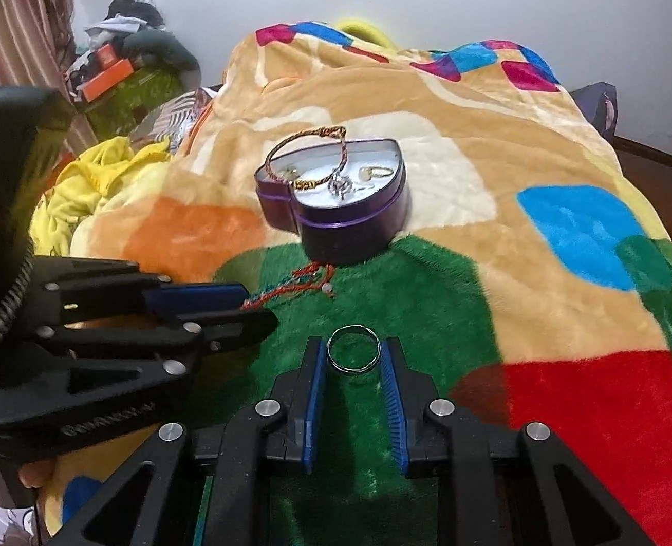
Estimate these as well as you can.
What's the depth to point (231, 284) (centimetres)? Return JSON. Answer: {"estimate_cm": 16.4}
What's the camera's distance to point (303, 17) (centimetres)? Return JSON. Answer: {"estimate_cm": 111.2}
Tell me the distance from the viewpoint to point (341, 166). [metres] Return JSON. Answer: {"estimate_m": 0.207}
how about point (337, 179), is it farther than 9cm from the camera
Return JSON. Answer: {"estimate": true}
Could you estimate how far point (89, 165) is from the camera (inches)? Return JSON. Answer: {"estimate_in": 19.1}
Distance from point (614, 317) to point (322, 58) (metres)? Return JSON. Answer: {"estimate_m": 0.611}
